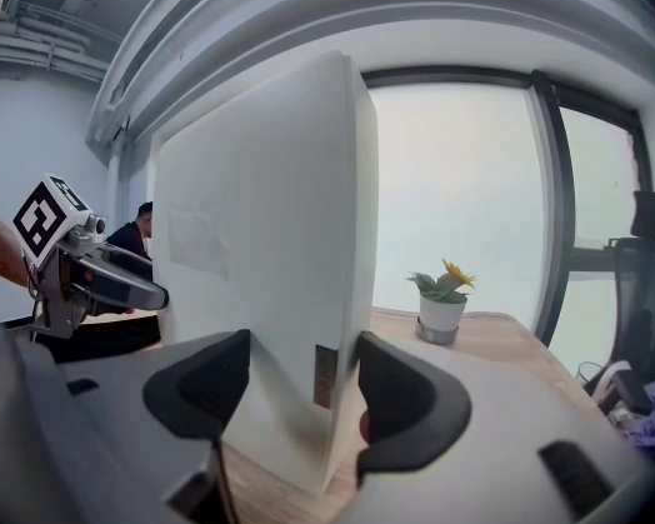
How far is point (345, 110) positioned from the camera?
67 mm

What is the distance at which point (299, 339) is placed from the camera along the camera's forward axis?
9.2 cm

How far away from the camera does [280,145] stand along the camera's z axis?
0.08m

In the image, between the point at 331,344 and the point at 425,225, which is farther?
the point at 425,225

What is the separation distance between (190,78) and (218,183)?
1594 millimetres

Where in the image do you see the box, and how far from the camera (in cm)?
(263, 260), 9.4 cm

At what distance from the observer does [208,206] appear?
0.10 m

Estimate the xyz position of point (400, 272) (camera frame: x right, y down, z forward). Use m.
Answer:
(0.357, 0.052, 0.914)

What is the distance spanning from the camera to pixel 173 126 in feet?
3.21

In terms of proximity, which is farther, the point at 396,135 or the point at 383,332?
the point at 396,135

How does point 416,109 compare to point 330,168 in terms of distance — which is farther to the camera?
point 416,109

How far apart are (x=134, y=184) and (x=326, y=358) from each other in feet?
7.76

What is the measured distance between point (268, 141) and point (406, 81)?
113.4 cm

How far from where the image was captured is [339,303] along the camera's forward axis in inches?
3.23

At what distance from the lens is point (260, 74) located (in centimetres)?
66.1

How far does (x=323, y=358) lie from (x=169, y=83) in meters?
1.84

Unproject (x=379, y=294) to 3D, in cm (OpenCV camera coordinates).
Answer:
(26.5, 16.7, 96.7)

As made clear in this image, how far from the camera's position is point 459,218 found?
2.555 feet
